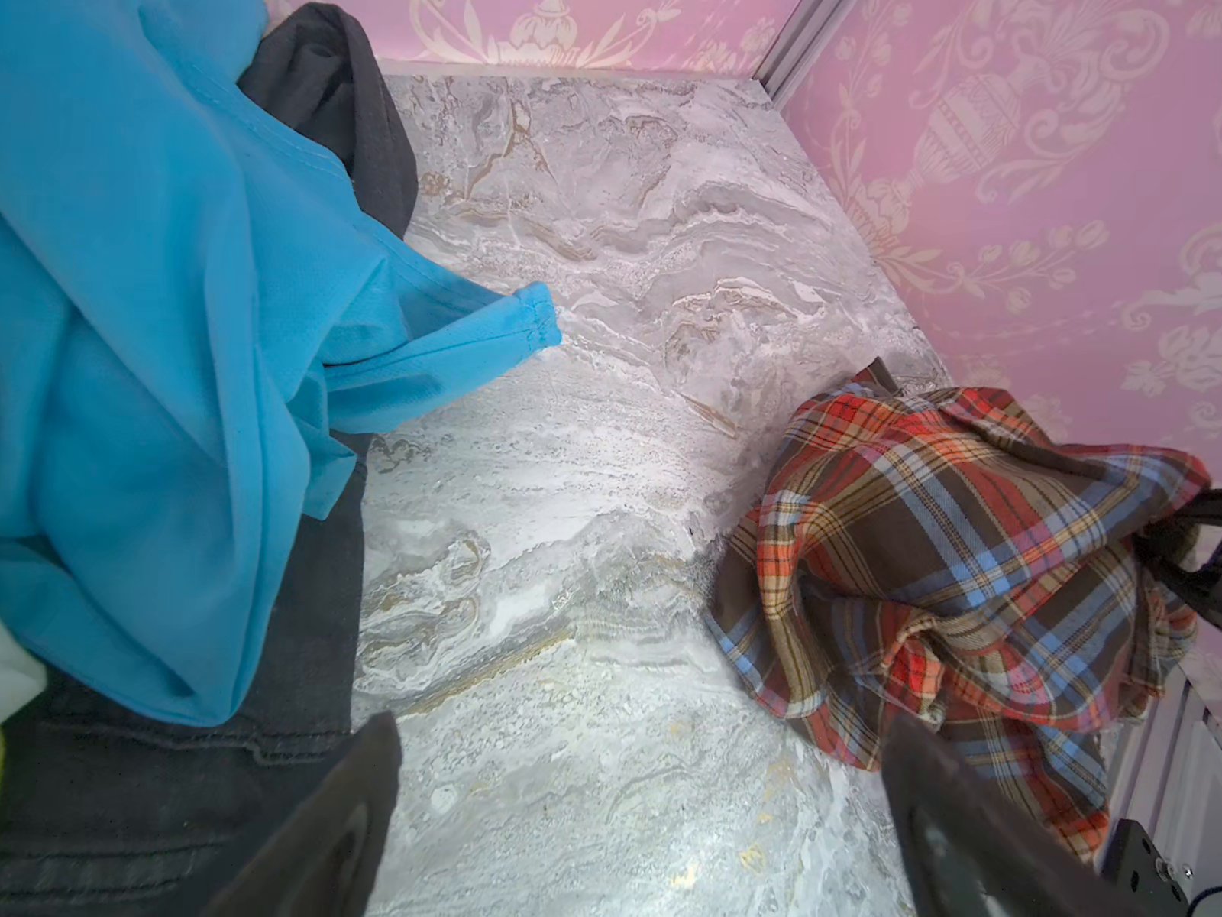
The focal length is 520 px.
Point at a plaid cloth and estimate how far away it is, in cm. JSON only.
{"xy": [934, 584], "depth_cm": 25.0}
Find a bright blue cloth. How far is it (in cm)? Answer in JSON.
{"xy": [176, 272], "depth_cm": 13.2}
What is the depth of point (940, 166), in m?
0.545
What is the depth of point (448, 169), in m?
0.352
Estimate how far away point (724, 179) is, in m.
0.492
